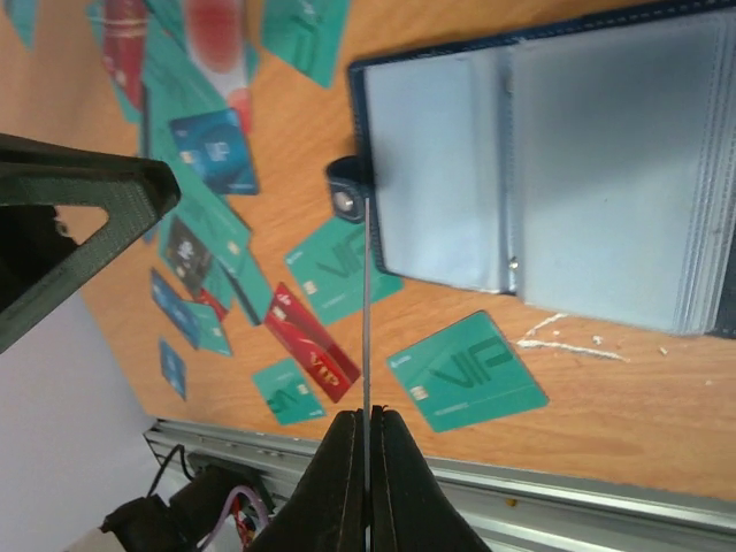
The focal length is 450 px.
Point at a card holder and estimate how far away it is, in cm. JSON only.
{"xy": [552, 161], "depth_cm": 15.2}
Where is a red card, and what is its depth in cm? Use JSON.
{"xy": [308, 343], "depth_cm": 32.3}
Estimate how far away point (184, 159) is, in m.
0.33
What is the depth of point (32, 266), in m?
0.16
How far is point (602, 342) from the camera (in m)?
0.18
